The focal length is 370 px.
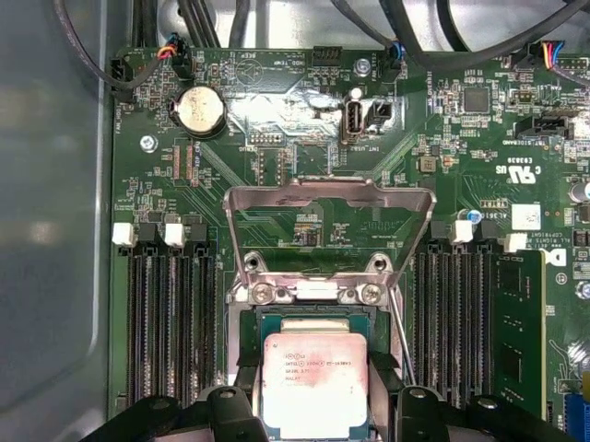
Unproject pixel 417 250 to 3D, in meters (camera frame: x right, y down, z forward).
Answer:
(0.054, 0.011, 0.161)

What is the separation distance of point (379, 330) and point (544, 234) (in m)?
0.086

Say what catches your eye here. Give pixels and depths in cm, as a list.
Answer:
- green board [277, 156]: 16.2 cm
- round silver battery [200, 111]: 15.6 cm

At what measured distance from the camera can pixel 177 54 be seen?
5.75 inches

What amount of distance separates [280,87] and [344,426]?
0.148m

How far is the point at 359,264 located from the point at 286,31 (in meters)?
0.118

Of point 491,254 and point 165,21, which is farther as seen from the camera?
point 165,21

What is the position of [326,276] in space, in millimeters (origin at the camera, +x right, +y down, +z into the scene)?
(14, 21, 156)

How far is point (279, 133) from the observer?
163 millimetres

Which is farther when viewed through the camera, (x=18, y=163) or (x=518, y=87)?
(x=518, y=87)

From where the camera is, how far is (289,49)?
0.164 meters

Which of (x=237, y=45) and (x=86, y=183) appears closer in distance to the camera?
(x=86, y=183)

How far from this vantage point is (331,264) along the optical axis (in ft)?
0.530

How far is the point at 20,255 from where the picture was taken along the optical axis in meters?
0.110

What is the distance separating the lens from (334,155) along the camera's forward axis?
0.534 feet

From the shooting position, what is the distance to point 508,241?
0.471ft

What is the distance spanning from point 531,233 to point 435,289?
0.051 meters

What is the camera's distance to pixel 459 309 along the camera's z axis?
0.159 m
